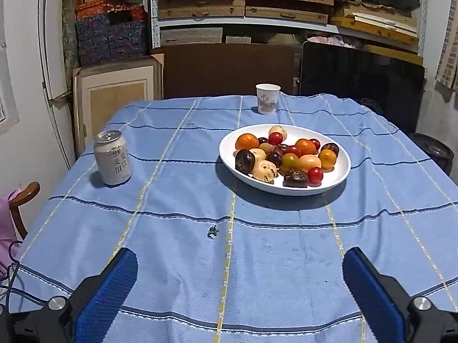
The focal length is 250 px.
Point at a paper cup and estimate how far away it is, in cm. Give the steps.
Position in the image: (266, 92)
Edge pixels: (268, 83), (268, 113)
Span in pixels = 113 - 83 = 30 px
Physical span ≈ 9.0 cm
Depth = focal length * physical span / span in pixels = 250 * 9.0 / 30 = 75.0 cm
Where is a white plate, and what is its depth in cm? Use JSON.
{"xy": [342, 174], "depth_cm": 44.4}
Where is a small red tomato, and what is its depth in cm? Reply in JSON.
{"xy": [275, 139], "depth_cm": 52.7}
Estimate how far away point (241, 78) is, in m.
1.489
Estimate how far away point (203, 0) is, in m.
1.217
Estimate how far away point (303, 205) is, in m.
0.403
